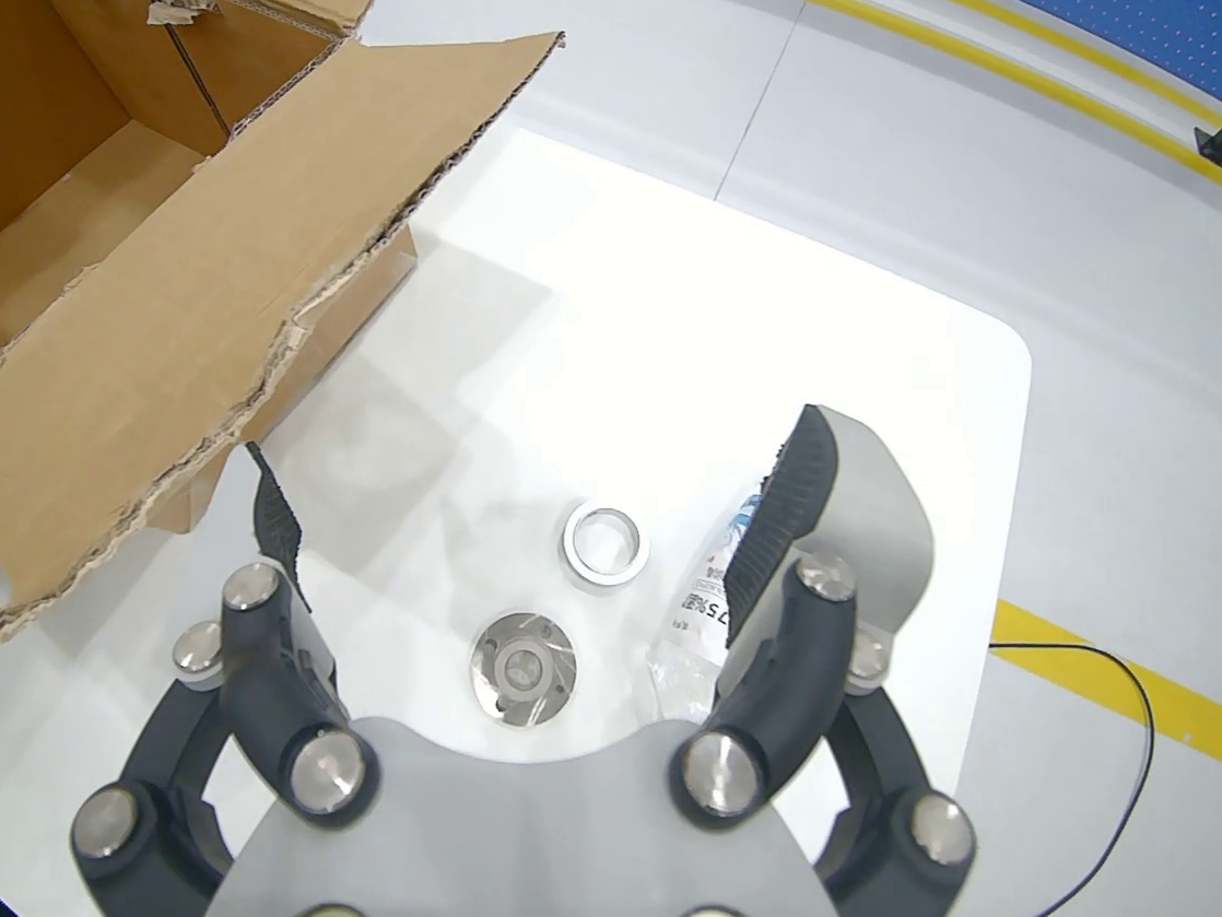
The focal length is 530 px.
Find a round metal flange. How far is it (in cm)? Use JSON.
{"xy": [520, 665], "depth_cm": 28.3}
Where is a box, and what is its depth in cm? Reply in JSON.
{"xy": [147, 175], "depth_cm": 40.6}
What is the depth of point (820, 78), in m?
1.390
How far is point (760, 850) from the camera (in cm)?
5.4
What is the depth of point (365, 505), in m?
0.316
